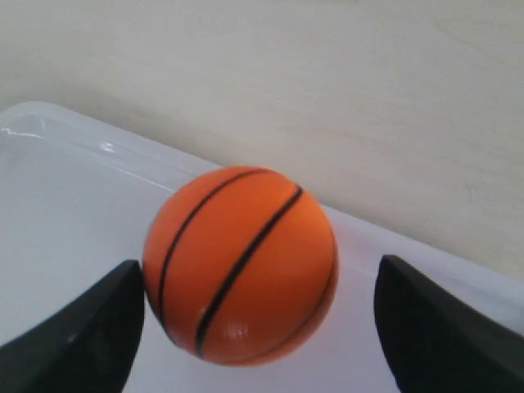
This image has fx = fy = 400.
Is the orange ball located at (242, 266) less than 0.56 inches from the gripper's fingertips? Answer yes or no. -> no
